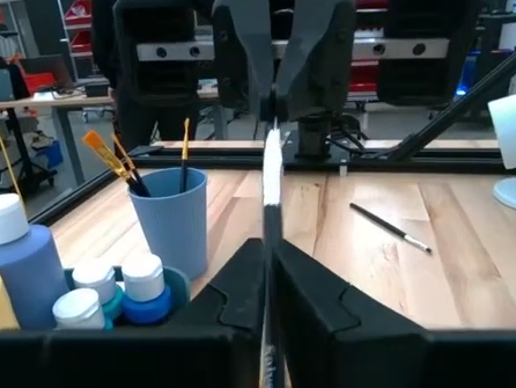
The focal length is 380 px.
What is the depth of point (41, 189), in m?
3.11
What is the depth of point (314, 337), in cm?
6.7
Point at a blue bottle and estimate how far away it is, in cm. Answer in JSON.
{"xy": [14, 249], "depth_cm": 21.9}
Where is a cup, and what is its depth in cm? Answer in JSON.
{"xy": [170, 212], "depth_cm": 37.1}
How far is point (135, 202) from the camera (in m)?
0.37
